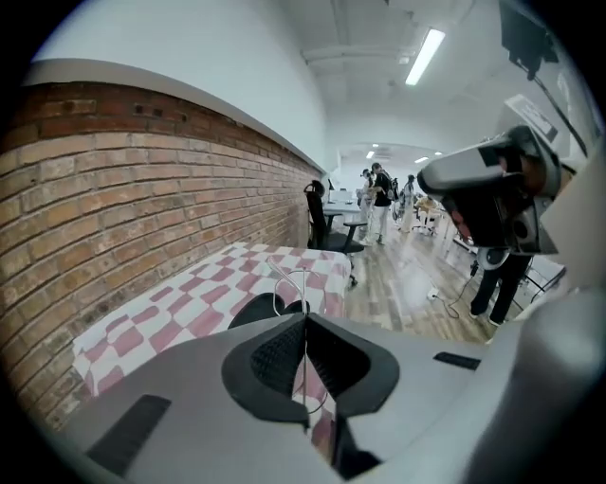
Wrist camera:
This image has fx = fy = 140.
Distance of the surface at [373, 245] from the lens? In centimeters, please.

I'd say 258.3 cm.

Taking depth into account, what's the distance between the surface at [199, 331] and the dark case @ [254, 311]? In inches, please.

Roughly 5.5 in.

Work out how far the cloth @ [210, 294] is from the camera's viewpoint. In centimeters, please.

Depth: 36.6 cm.

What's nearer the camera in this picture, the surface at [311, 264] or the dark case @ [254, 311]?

Going with the dark case @ [254, 311].

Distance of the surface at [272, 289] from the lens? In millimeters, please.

Its depth is about 399 mm.

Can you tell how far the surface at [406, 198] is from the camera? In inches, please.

That's 121.6 in.

